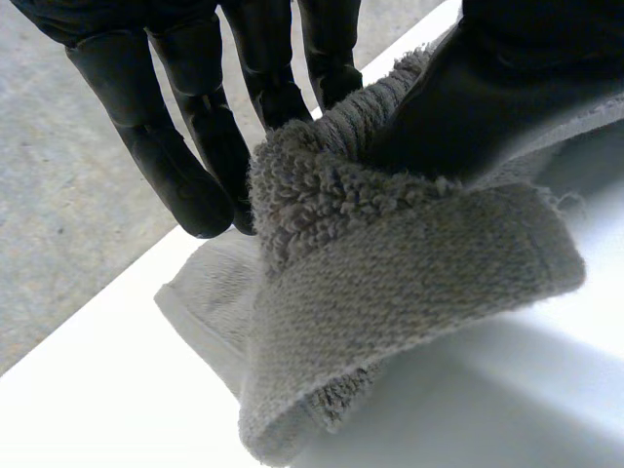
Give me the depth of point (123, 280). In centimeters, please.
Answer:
53.9 cm
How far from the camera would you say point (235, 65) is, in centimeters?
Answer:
61.6 cm
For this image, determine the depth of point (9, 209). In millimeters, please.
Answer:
499 mm
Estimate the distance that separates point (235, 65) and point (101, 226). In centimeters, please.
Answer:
32.5 cm
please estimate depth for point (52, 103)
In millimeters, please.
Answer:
506 mm
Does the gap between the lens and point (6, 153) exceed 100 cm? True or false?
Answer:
false
